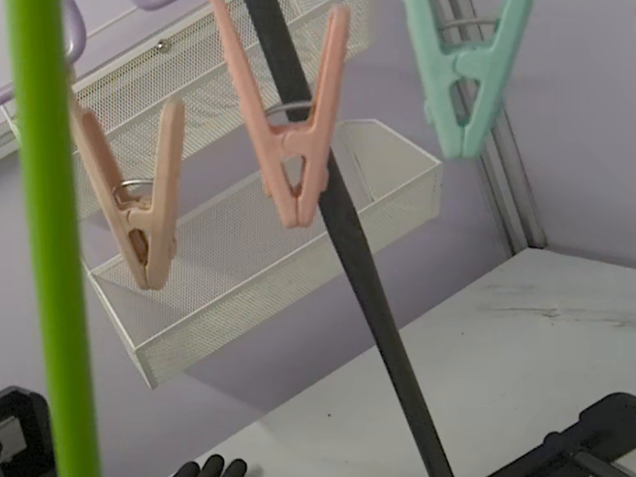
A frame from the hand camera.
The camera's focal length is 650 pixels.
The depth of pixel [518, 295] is eighty centimetres.
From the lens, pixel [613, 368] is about sixty-six centimetres away.
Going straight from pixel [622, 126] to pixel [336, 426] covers thirty-seven centimetres.
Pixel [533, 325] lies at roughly seventy-five centimetres from the camera.
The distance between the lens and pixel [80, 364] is six centimetres.
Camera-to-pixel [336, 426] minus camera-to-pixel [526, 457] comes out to fourteen centimetres.
